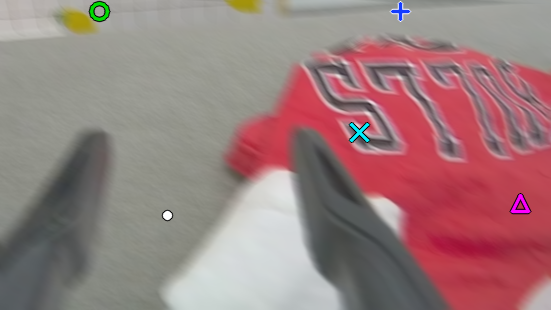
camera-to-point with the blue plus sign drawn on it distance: 47.5 centimeters.
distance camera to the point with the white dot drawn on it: 22.1 centimeters.
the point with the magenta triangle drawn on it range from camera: 23.3 centimeters.
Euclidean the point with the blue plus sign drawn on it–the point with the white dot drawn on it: 35.4 centimeters.
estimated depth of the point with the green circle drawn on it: 84.3 centimeters.
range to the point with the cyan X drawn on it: 22.4 centimeters.
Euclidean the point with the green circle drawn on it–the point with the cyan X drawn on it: 77.9 centimeters.
